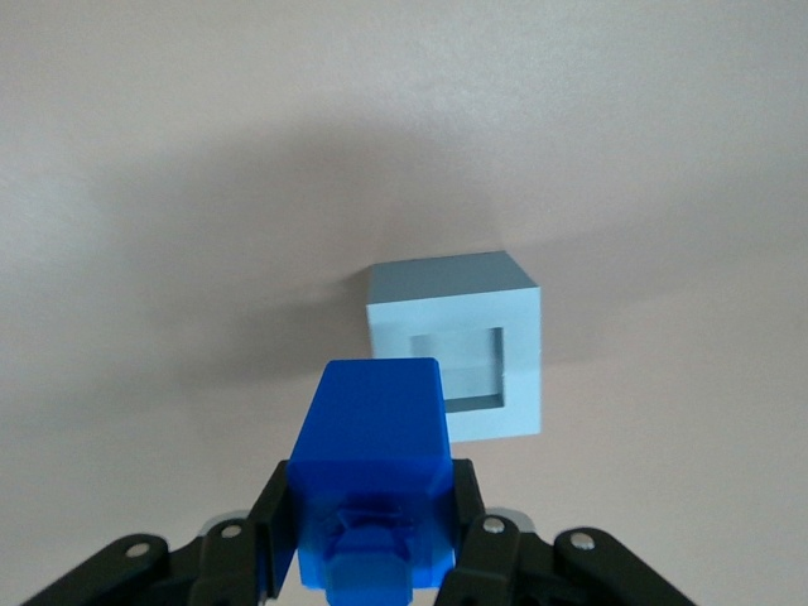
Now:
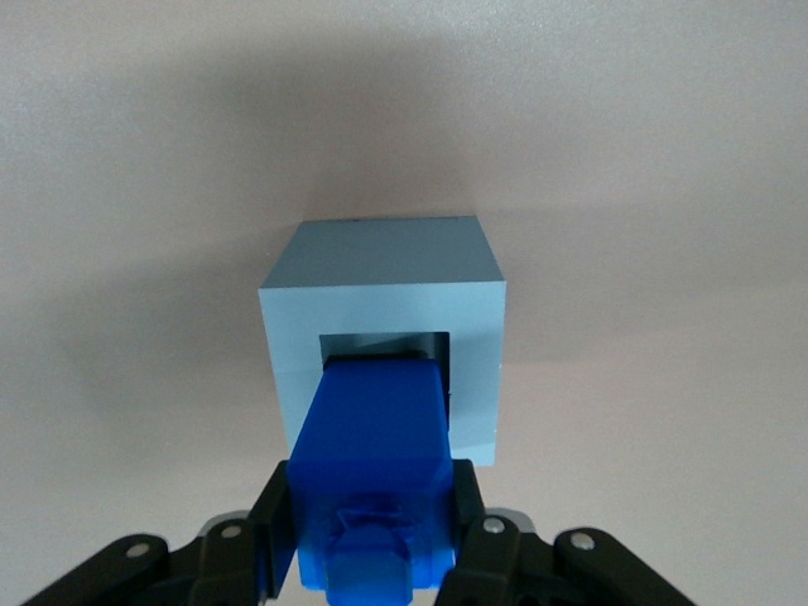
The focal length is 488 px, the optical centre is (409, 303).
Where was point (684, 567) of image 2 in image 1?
[696, 548]
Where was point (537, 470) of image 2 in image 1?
[561, 462]
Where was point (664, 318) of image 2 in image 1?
[651, 325]
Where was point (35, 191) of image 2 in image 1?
[168, 251]
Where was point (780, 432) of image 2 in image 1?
[757, 416]
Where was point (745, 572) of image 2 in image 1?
[749, 550]
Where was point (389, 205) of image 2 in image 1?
[435, 247]
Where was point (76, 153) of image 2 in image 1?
[201, 221]
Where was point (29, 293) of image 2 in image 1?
[152, 331]
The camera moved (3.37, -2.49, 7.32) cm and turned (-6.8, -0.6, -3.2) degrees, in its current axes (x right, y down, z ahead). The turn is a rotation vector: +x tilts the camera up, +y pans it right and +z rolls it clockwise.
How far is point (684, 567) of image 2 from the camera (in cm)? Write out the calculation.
In image 1: (696, 548)
Lens distortion: small
Without the rotation = (696, 548) rotated by (6.8, 0.6, 3.2) degrees = (676, 495)
Parallax in y = 495 - 567 = -72 px
Pixels from centre = 495 - 303 = 192 px
Depth = (focal length * move down - pixels from centre * move ahead) / parallax = (488 * (-2.49) - 192 * 7.32) / (-72) = (-1215.12 - 1405.44) / (-72) = -2620.56 / (-72) = 36.4 cm
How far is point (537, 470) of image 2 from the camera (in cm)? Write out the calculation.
In image 1: (561, 462)
Lens distortion: small
Without the rotation = (561, 462) rotated by (6.8, 0.6, 3.2) degrees = (554, 408)
Parallax in y = 408 - 470 = -62 px
Pixels from centre = 408 - 303 = 105 px
Depth = (focal length * move down - pixels from centre * move ahead) / parallax = (488 * (-2.49) - 105 * 7.32) / (-62) = (-1215.12 - 768.6) / (-62) = -1983.72 / (-62) = 32.0 cm
